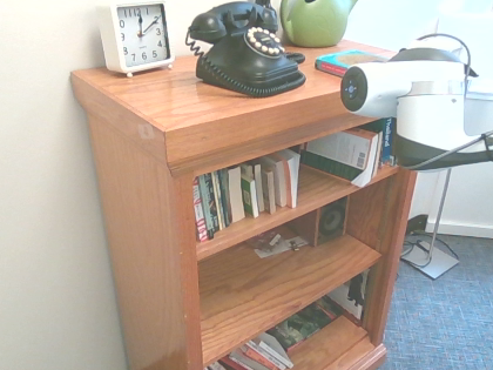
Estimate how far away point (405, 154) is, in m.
0.695
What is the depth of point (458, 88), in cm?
67.2
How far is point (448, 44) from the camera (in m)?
0.793
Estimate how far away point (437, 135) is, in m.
0.672
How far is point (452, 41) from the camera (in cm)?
79.8
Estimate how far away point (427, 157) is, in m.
0.677
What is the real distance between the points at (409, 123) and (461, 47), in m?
0.246
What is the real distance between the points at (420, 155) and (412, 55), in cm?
14.5
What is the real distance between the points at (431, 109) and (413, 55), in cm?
8.4
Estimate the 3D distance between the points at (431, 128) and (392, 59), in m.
0.126
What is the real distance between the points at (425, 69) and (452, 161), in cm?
13.5
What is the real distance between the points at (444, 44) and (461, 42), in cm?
4.6
